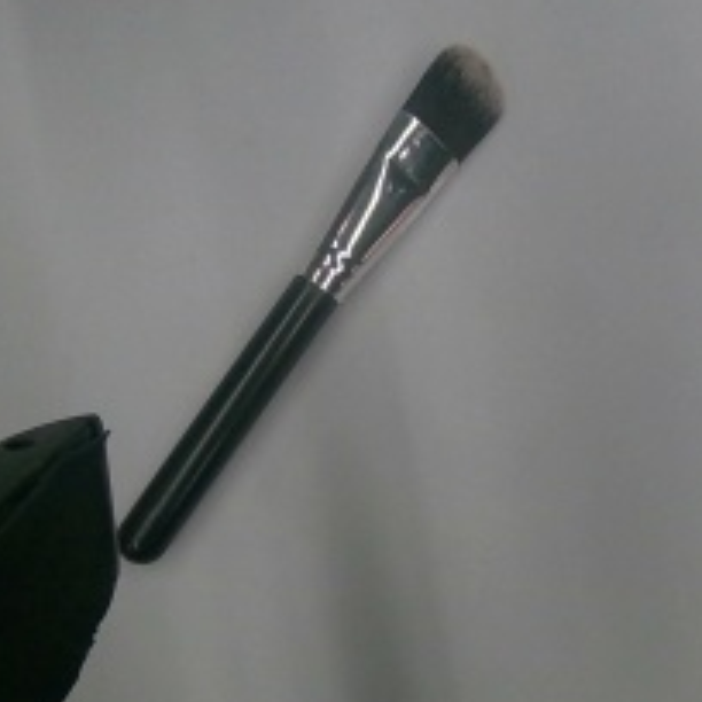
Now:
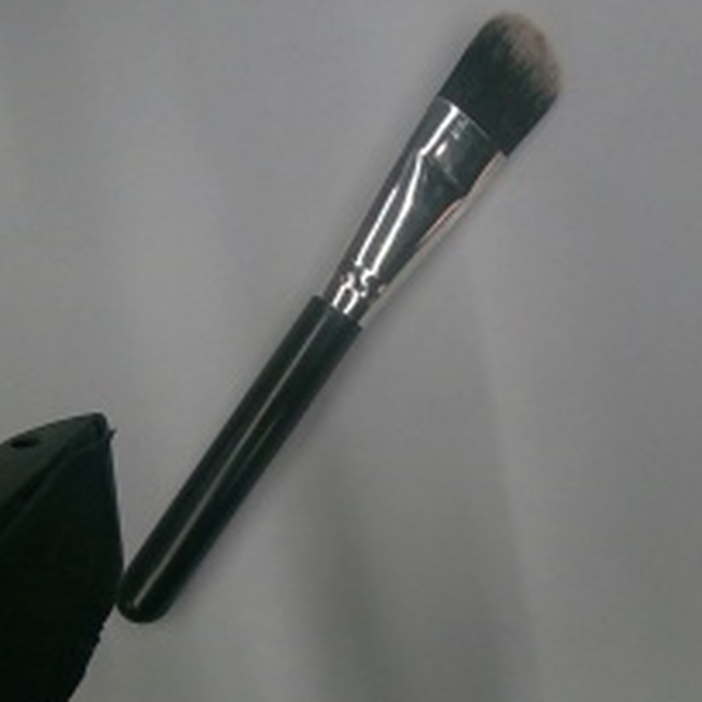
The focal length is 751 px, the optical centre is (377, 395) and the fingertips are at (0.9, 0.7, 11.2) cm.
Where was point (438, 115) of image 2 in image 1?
[402, 125]
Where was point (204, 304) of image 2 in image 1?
[200, 285]
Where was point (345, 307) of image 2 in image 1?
[323, 283]
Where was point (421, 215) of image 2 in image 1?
[388, 208]
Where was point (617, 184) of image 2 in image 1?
[554, 187]
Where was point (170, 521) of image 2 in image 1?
[170, 465]
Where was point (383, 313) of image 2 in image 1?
[355, 291]
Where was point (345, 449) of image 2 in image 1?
[323, 410]
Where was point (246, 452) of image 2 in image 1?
[236, 407]
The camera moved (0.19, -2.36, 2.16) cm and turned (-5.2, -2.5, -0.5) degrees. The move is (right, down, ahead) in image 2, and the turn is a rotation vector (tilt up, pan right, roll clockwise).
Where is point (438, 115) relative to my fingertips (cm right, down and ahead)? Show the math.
Match in image 1: (402, 125)
Lens distortion: small
Corrected for the turn = (402, 125) rotated by (5.2, 2.5, 0.5) degrees = (439, 45)
Shift in y = 45 - 115 = -70 px
Pixels from centre = 45 - 395 = -350 px
Depth = (focal length * move down - pixels from centre * move ahead) / shift = (751 * (-2.36) - (-350) * 2.16) / (-70) = (-1772.36 - (-756)) / (-70) = -1016.36 / (-70) = 14.5 cm
Right of the camera = (x - centre x) * depth / focal length = (438 - 377) * 14.5 / 751 = 1.2 cm
Down from the camera = (y - centre y) * depth / focal length = (115 - 395) * 14.5 / 751 = -5.4 cm
Offset = (right, down, depth) - fingertips = (1.2, -5.4, 14.5) - (0.9, 0.7, 11.2) = (0.3, -6.1, 3.3) cm
Would closing now pinch that exact spot? no
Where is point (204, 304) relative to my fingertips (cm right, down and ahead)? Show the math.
Match in image 1: (200, 285)
Lens distortion: small
Corrected for the turn = (200, 285) rotated by (5.2, 2.5, 0.5) degrees = (233, 214)
Shift in y = 214 - 304 = -90 px
Pixels from centre = 214 - 395 = -181 px
Depth = (focal length * move down - pixels from centre * move ahead) / shift = (751 * (-2.36) - (-181) * 2.16) / (-90) = (-1772.36 - (-390.96)) / (-90) = -1381.4 / (-90) = 15.3 cm
Right of the camera = (x - centre x) * depth / focal length = (204 - 377) * 15.3 / 751 = -3.5 cm
Down from the camera = (y - centre y) * depth / focal length = (304 - 395) * 15.3 / 751 = -1.9 cm
Offset = (right, down, depth) - fingertips = (-3.5, -1.9, 15.3) - (0.9, 0.7, 11.2) = (-4.4, -2.6, 4.1) cm
Would closing now pinch that exact spot? no
